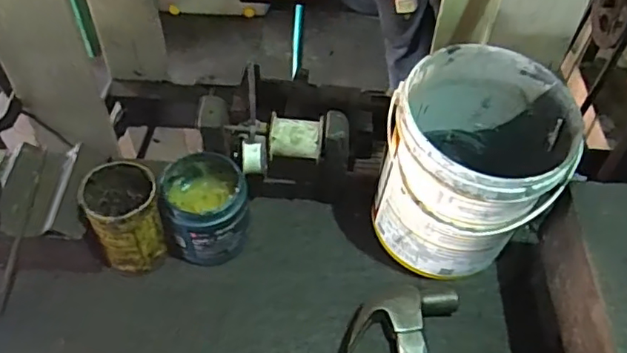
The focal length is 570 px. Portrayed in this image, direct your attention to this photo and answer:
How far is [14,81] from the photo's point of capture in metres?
0.820

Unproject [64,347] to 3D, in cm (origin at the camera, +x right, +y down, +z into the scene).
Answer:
(-25.8, 17.7, 58.6)

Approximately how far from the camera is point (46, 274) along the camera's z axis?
2.077 ft

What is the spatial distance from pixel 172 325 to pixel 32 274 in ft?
0.566

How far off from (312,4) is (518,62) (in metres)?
1.979

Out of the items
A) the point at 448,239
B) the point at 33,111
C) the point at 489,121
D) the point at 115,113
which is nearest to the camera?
the point at 448,239

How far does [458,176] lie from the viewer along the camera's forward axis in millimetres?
499

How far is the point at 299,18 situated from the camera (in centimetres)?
155.9

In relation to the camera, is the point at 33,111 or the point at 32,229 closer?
the point at 32,229

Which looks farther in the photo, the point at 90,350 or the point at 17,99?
the point at 17,99

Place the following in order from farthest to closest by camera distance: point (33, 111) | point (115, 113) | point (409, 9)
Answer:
point (115, 113) > point (409, 9) > point (33, 111)

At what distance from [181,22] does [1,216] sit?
194.6 cm

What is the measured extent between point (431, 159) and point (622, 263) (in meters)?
0.187

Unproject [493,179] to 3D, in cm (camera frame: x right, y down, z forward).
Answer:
(15.5, 0.3, 48.8)

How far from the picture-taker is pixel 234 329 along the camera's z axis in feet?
1.978

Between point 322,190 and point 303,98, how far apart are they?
12.30 inches

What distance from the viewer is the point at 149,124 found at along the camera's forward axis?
124.6 centimetres

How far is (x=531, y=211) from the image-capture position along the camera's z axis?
555 mm

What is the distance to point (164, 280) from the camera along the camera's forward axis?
0.637m

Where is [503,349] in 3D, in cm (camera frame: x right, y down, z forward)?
(20.1, 18.3, 59.8)

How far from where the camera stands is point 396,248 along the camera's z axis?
2.140 feet

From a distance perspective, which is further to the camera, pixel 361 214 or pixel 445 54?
pixel 361 214

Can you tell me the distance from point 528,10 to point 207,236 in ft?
1.514
